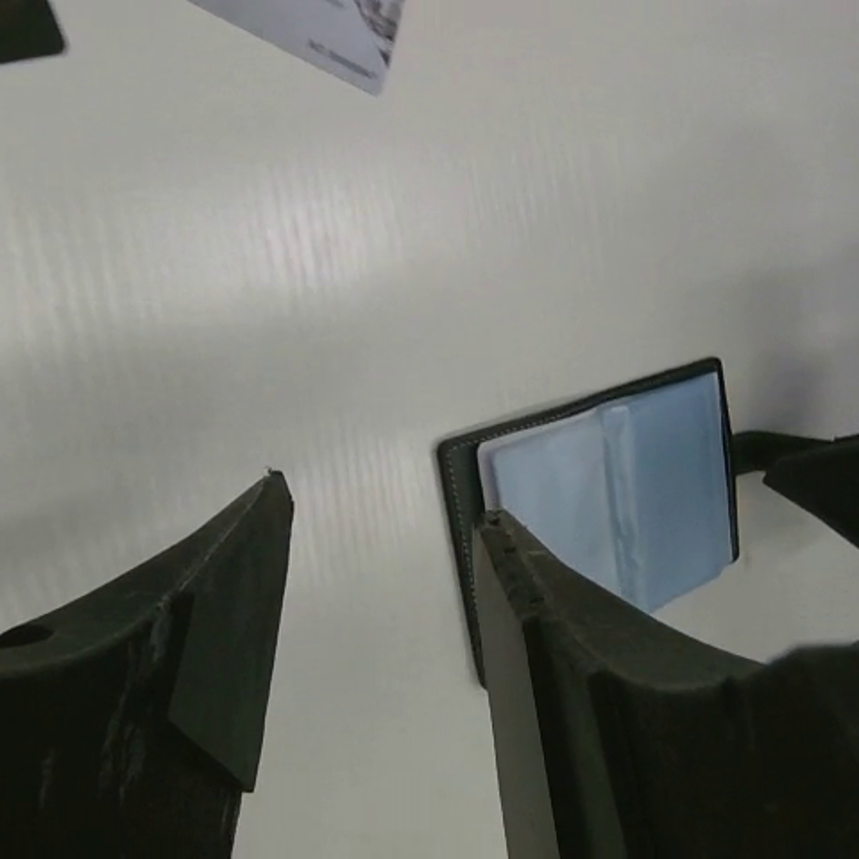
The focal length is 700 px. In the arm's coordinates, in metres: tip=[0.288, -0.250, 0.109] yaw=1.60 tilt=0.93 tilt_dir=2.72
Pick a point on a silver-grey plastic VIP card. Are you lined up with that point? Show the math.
Silver-grey plastic VIP card: at (344, 36)
Going straight down, the gripper lands at: (252, 479)
Offset right in the image ≈ 0.031 m
Offset up in the image ≈ 0.144 m
Image right, in the arm's axes = (cos(yaw), sin(yaw)) = (cos(1.60), sin(1.60)) = (-0.029, 1.000)
Image up, in the arm's axes = (-sin(yaw), cos(yaw)) = (-1.000, -0.029)
Move = offset right · image right + offset up · image up = 0.031 · (-0.029, 1.000) + 0.144 · (-1.000, -0.029) = (-0.145, 0.027) m
New position = tip + move = (0.288, -0.250) + (-0.145, 0.027) = (0.143, -0.223) m
Length of the move = √((-0.145)² + 0.027²) = 0.147 m
Lined up (within 0.02 m)? 0.147 ≥ 0.02, so no
